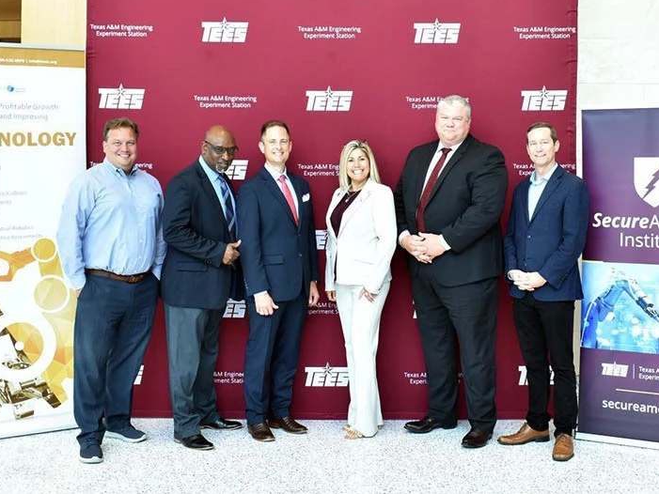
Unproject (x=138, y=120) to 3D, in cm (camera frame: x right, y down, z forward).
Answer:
(-115, -76, 411)

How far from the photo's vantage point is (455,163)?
3669 mm

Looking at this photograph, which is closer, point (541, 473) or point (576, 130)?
point (541, 473)

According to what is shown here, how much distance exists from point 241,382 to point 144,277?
986 millimetres

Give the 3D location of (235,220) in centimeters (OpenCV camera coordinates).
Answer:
(-52, -15, 375)

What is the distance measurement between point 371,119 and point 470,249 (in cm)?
103

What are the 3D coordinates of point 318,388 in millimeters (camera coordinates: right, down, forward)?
(-69, 866, 4182)

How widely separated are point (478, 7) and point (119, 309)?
8.83 feet

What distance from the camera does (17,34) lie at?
6491mm

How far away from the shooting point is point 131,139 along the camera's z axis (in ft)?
11.5

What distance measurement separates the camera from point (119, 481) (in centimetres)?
317

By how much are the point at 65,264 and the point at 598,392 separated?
289 cm

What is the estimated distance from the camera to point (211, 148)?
3604mm

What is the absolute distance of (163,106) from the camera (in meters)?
4.11

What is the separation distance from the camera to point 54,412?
12.7 ft

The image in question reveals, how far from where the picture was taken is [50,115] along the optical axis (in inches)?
150

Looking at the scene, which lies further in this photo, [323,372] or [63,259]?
[323,372]

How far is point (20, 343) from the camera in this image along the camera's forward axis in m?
3.79

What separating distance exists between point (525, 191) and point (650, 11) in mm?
1919

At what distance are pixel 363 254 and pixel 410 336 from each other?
78 cm

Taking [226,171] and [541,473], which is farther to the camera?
[226,171]
